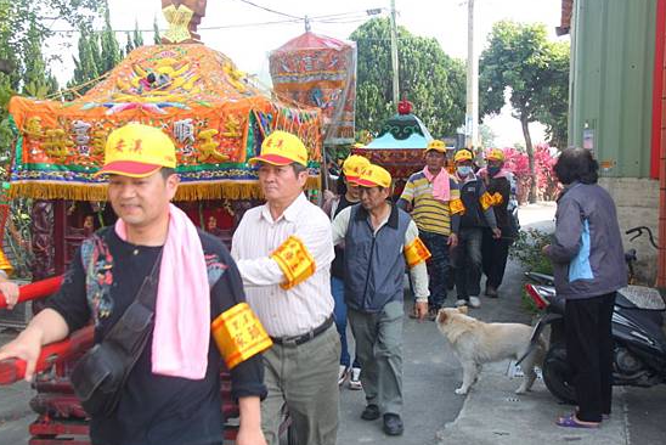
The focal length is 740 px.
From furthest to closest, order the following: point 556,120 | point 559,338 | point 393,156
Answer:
point 556,120
point 393,156
point 559,338

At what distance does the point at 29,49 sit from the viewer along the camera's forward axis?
11.0 meters

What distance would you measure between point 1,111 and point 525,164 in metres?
27.4

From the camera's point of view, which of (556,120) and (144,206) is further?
(556,120)

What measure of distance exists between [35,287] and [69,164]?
1571 mm

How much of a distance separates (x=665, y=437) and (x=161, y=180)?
4.00 metres

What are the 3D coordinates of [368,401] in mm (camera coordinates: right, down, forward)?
(257, 1285, 5326)

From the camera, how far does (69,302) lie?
239 cm

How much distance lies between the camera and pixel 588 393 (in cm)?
491

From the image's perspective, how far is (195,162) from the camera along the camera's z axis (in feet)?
14.4

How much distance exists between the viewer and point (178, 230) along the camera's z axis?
235 cm

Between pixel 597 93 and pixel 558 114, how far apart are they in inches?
924

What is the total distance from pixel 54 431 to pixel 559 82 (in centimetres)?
2766

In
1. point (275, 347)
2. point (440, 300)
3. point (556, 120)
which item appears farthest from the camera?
point (556, 120)

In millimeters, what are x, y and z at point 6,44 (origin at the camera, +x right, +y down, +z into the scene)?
(-4353, -2375, 9866)

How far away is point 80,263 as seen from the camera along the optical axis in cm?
242

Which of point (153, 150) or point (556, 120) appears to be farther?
point (556, 120)

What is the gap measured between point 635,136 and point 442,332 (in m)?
2.98

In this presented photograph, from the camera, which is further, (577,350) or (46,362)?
(577,350)

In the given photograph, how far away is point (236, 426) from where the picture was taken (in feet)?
13.1

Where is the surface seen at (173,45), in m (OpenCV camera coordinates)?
(-1.07, -1.19, 4.96)

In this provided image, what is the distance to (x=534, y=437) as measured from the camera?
491cm

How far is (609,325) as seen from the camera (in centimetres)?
493
